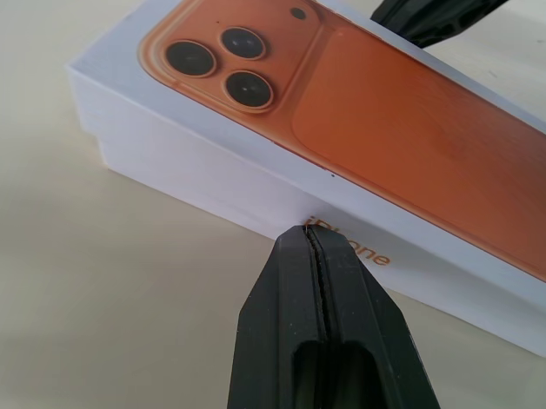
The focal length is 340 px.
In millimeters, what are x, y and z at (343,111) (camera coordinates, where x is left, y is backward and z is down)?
(-21, -100, -27)

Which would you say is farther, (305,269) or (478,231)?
(478,231)

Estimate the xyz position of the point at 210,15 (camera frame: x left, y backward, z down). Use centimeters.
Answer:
(1.8, -10.1, -5.6)

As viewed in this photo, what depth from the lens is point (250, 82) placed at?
0.093 metres

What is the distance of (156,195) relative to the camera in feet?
0.375

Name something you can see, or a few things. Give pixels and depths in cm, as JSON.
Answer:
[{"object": "white box", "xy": [127, 163], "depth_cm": 10.6}]

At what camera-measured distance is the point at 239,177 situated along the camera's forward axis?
0.090 metres

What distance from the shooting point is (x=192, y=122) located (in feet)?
0.269

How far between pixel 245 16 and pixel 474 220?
92 mm

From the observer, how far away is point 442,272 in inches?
3.75

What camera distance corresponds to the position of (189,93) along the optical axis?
0.279 feet

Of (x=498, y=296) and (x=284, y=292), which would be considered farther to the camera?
(x=498, y=296)

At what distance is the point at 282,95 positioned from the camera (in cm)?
9.5

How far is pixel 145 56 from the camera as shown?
86mm

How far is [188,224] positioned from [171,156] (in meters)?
0.028

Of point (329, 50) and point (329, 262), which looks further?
point (329, 50)

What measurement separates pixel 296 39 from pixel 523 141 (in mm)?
95

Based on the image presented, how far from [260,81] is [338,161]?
0.103 ft
